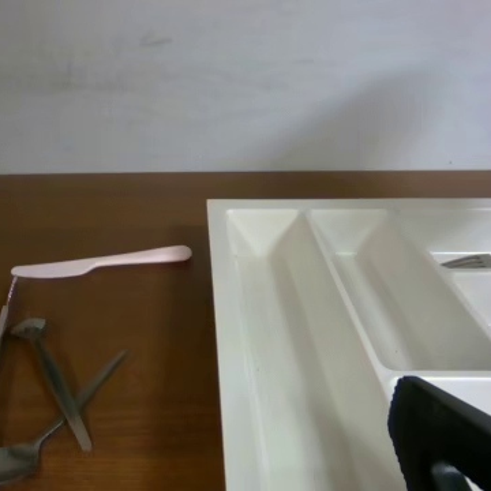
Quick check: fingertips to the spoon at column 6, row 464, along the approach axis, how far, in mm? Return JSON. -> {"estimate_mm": 105}
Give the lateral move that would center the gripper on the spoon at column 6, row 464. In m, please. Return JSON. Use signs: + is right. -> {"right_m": -0.105}
